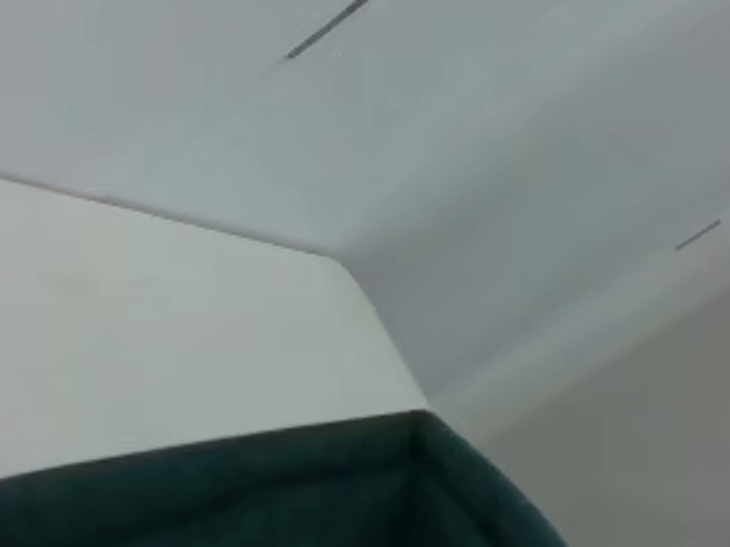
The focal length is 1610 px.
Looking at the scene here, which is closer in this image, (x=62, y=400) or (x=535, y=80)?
(x=62, y=400)

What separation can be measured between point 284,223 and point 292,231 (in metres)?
0.017

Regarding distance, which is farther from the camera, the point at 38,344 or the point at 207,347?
the point at 207,347

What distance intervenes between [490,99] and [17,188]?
270 mm

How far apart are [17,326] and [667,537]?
98.6cm

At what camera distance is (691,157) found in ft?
3.350

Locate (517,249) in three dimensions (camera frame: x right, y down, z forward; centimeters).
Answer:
(9.4, -1.5, 100.4)

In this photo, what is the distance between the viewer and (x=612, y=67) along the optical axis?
81.1 cm

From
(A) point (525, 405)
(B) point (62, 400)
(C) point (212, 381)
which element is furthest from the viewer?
(A) point (525, 405)

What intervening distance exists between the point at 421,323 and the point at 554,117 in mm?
242

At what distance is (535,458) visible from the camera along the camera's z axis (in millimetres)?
1432

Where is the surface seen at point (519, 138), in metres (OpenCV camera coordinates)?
(0.079, -0.069, 0.836)

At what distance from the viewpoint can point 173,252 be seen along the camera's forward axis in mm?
660

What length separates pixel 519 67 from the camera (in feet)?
2.448

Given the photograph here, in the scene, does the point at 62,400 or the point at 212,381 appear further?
the point at 212,381

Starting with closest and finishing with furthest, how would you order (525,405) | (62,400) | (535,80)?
(62,400)
(535,80)
(525,405)

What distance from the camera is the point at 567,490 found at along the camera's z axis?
142.3cm

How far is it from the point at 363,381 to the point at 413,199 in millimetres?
117

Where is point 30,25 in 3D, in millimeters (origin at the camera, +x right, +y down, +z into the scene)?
(-102, -76, 500)

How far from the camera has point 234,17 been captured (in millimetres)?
564

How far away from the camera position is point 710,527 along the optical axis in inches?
54.81

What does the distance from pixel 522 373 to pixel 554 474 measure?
16.4 cm

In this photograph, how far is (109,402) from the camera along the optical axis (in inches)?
21.03
